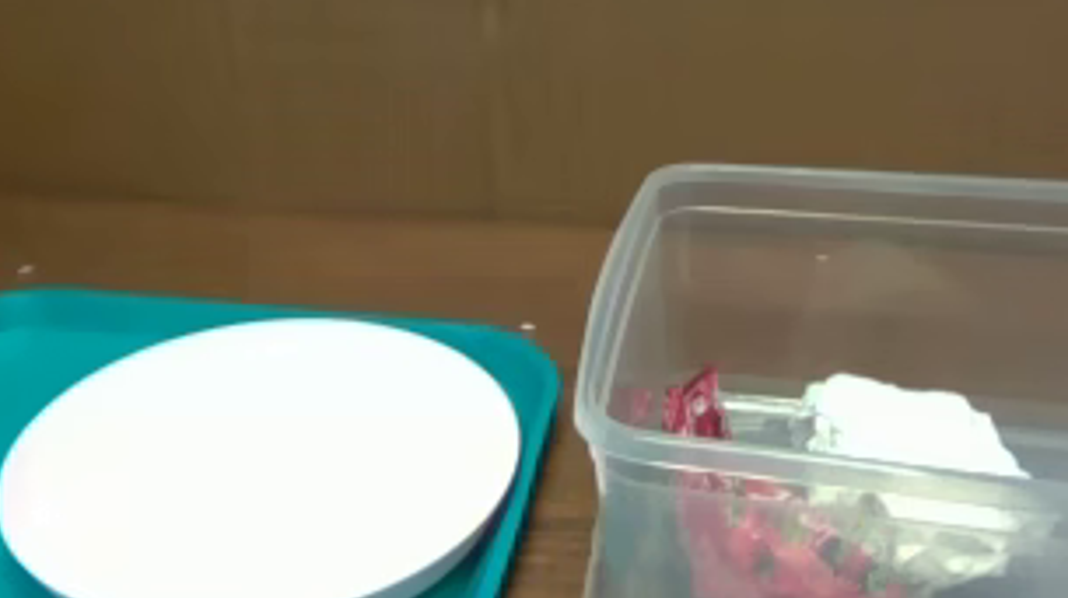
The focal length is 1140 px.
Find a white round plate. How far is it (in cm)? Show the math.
Position in the image: (260, 477)
Endpoints: (5, 535), (517, 433)
Size in the image = √((517 − 5)² + (535 − 433)²) = 522 px
Physical size ≈ 17.9 cm
Depth = focal length × physical size / size in the image = 1140 × 17.9 / 522 = 39.1 cm
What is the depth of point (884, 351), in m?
0.43
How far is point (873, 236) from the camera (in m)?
0.41
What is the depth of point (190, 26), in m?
0.65
